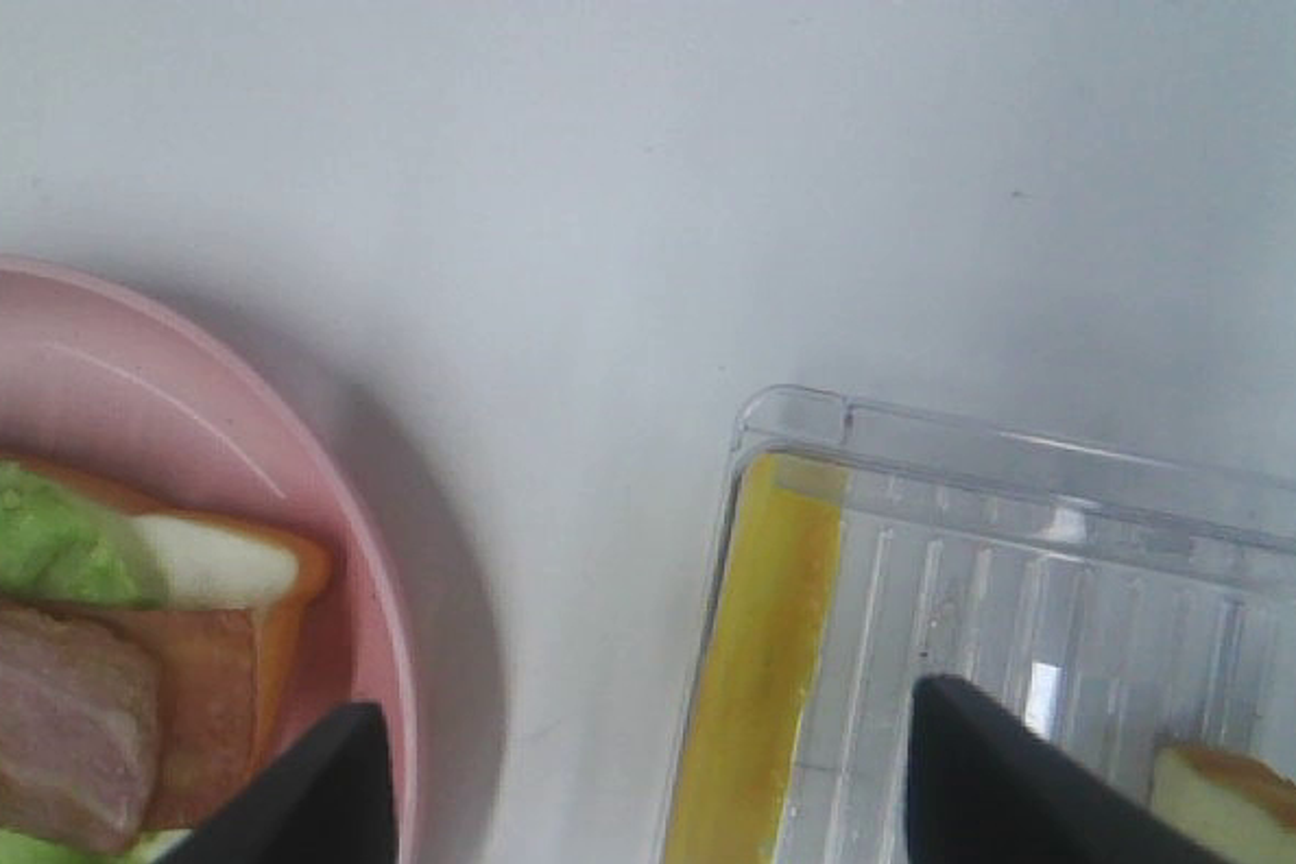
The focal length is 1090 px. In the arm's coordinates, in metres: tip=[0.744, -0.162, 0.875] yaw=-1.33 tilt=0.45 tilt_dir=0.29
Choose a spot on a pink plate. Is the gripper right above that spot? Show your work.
Pink plate: pixel (60, 365)
Going straight down, the gripper lands at: (632, 668)
Error right in the image ≈ -0.128 m
Error up in the image ≈ 0.067 m
Image right, in the arm's axes = (cos(yaw), sin(yaw)) = (cos(-1.33), sin(-1.33)) = (0.238, -0.971)
Image up, in the arm's axes = (-sin(yaw), cos(yaw)) = (0.971, 0.238)
Move = error right × image right + error up × image up = -0.128 × (0.238, -0.971) + 0.067 × (0.971, 0.238) = (0.035, 0.140) m
New position = tip + move = (0.744, -0.162) + (0.035, 0.140) = (0.779, -0.022) m
Distance to move = √(0.035² + 0.140²) = 0.144 m
Lined up (within 0.02 m)? 0.144 ≥ 0.02, so no
